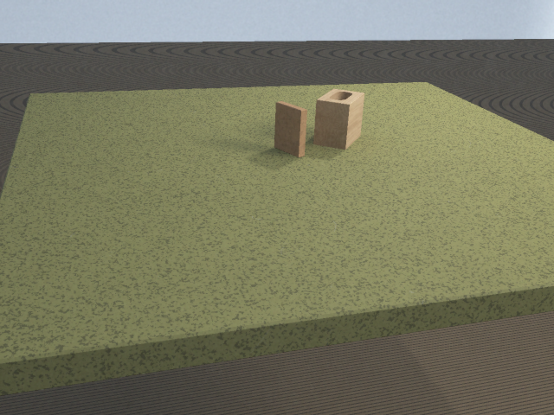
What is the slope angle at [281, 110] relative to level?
around 89°

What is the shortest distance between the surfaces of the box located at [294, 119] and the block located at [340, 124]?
around 4 cm

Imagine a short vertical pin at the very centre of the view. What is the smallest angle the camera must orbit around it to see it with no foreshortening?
around 25°

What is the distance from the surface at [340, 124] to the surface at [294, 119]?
around 7 cm

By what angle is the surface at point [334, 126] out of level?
around 90°

